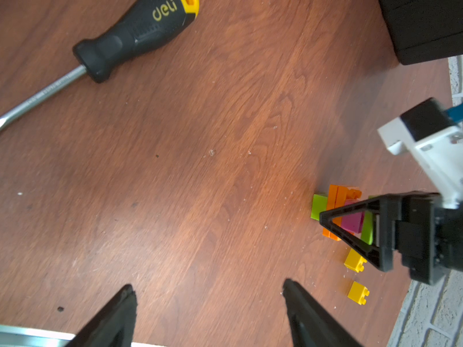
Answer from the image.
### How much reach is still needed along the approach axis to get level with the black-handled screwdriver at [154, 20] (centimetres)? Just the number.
8.8

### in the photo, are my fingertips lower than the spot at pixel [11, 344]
no

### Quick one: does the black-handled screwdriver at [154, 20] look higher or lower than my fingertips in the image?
higher

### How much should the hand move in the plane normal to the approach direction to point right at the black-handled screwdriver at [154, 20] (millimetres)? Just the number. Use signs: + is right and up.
[-37, 115]

